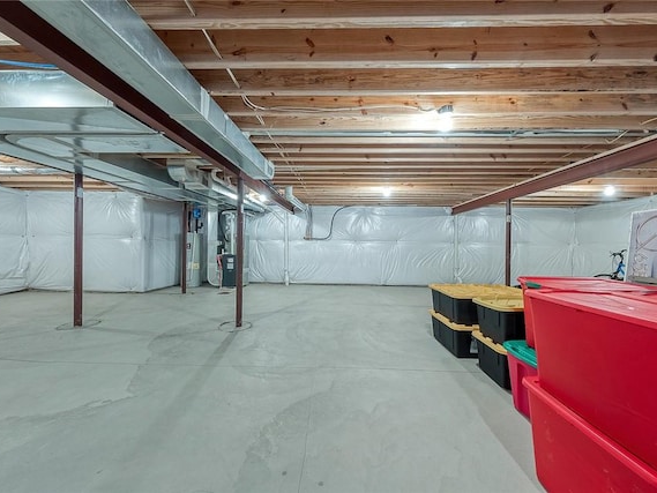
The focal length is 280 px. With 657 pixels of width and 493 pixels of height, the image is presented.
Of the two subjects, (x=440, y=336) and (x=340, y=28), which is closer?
(x=340, y=28)

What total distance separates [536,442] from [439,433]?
45 cm

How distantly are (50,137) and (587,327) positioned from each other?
12.1 ft

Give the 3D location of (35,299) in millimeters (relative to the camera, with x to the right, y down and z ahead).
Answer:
(-5171, 935, 5020)

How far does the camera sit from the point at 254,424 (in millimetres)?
1563

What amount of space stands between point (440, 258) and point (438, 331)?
433 cm

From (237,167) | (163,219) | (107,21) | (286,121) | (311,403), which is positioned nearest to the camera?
(107,21)

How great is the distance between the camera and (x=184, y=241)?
615 cm

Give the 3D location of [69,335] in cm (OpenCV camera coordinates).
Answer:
(-281, 97, 309)

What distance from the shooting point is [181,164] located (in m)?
3.52

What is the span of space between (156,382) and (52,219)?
241 inches

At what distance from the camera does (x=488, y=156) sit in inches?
126

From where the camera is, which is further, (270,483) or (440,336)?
(440,336)

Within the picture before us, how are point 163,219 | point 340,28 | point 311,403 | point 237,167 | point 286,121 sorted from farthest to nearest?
point 163,219 > point 237,167 > point 286,121 > point 311,403 > point 340,28

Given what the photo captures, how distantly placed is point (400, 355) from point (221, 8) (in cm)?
272

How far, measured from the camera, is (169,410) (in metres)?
1.70

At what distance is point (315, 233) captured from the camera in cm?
716

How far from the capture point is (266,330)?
3.25 m

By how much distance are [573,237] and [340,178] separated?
622 centimetres

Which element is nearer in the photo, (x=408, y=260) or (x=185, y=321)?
(x=185, y=321)

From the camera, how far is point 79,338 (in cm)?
298

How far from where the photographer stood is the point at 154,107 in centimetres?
185

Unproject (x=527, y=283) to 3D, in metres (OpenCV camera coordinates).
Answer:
(1.13, 0.21, 1.56)
